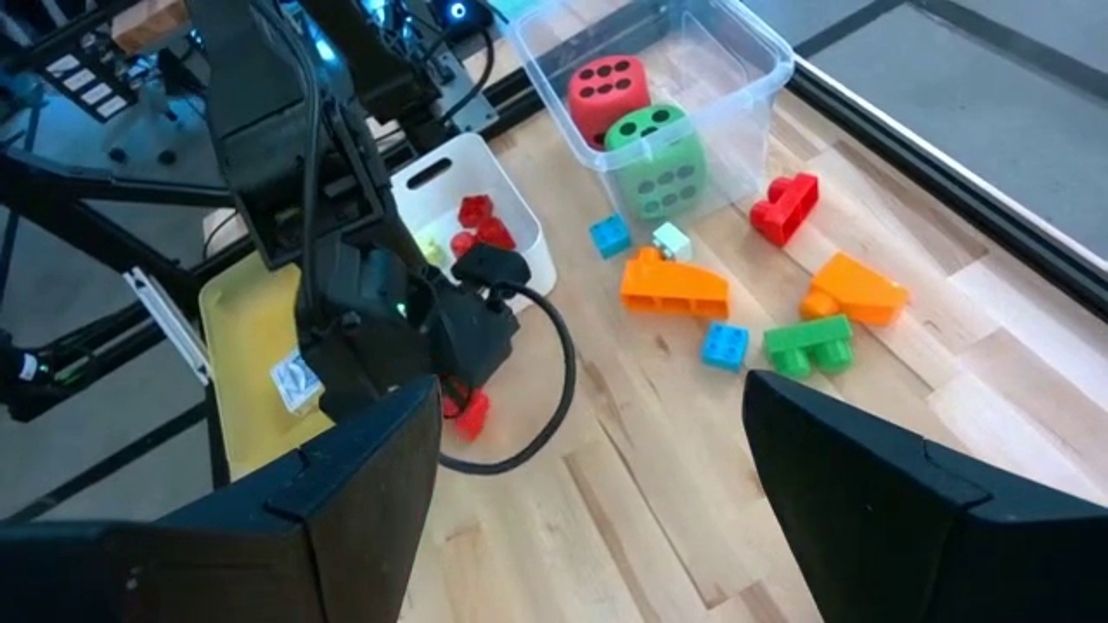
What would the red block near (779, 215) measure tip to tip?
6.8 centimeters.
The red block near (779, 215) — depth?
50.2 centimeters.
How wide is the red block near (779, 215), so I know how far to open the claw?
4.2 centimeters.
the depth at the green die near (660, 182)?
49.7 centimeters.
